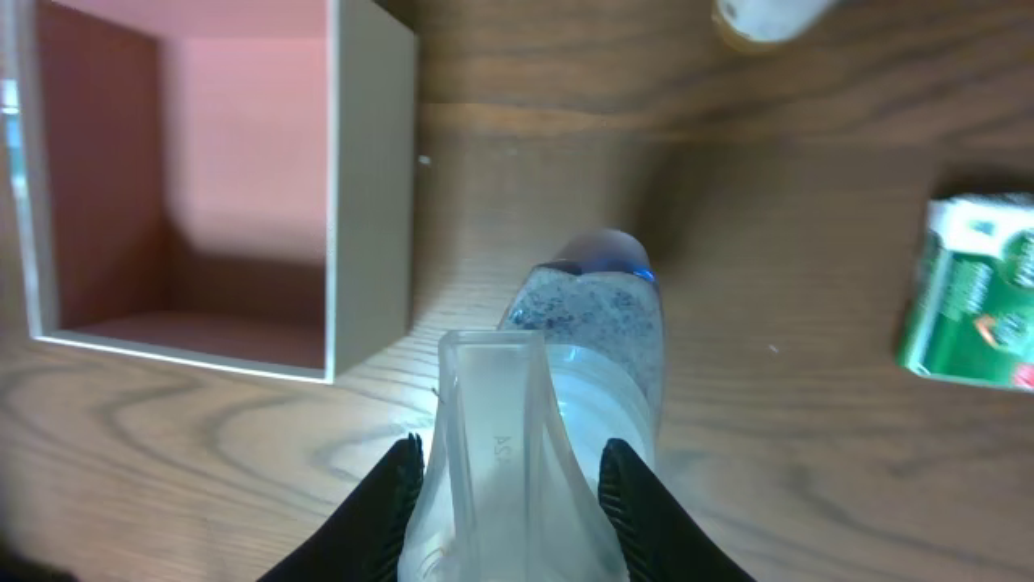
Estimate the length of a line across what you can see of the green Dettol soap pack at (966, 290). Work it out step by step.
Real size ~ 8.8 cm
Endpoints: (966, 196), (966, 382)
Apparent size = 382 - 196 = 186 px
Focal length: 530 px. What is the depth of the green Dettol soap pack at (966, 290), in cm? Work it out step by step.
Depth = focal length * real size / apparent size = 530 * 8.8 / 186 = 25.1 cm
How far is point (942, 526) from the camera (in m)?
0.287
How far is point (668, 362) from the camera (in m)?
0.308
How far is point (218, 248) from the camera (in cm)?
36.6
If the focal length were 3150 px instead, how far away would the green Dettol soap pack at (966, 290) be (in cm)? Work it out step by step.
Depth = focal length * real size / apparent size = 3150 * 8.8 / 186 = 149.0 cm
